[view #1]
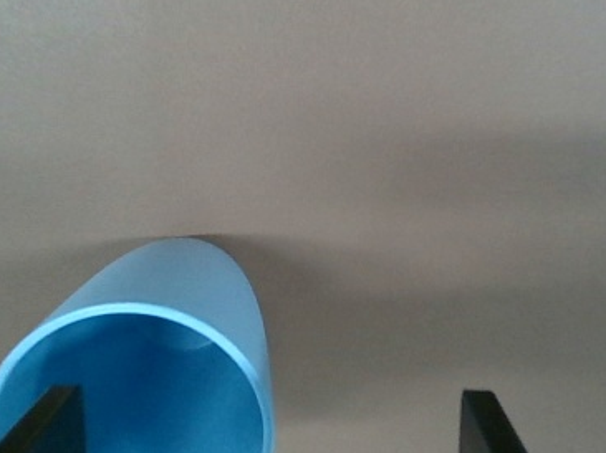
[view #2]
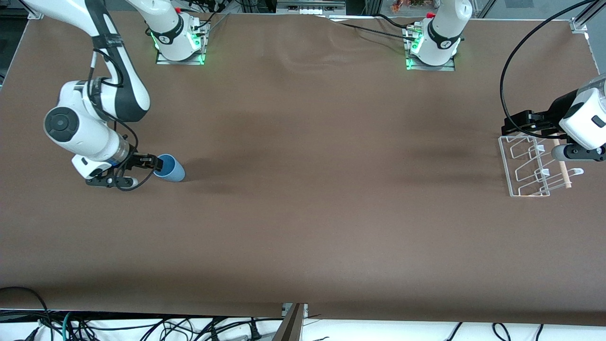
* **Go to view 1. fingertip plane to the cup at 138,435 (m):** 0.058
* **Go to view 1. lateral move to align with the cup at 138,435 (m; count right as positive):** -0.053
